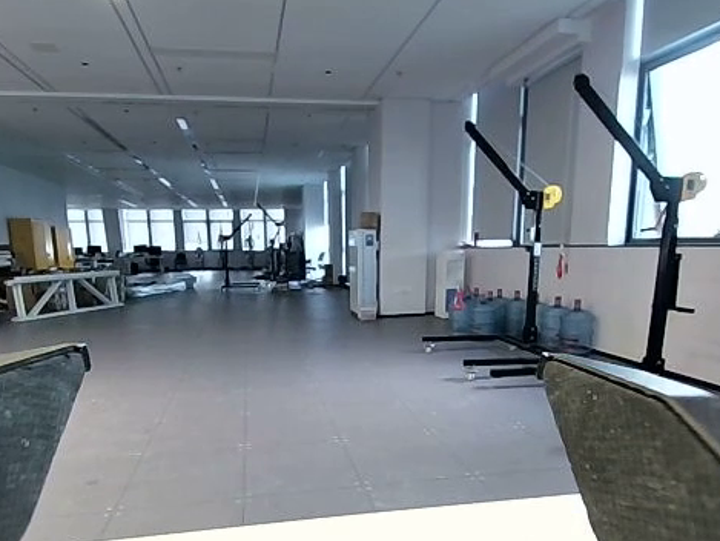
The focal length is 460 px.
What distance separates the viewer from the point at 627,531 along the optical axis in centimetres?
6.9

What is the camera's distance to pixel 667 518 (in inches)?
2.40

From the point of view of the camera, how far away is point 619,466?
0.235 feet

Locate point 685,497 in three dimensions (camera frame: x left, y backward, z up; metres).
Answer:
(-0.040, -0.058, -0.028)

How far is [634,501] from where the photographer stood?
0.222ft

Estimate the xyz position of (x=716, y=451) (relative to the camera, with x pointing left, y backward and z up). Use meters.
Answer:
(-0.041, -0.055, -0.021)

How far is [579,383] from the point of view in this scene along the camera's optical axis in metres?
0.08

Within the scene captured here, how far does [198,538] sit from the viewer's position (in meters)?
0.39

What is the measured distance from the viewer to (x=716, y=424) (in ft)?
0.20

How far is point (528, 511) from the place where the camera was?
1.459 ft

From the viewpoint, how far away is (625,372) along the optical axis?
0.261 ft
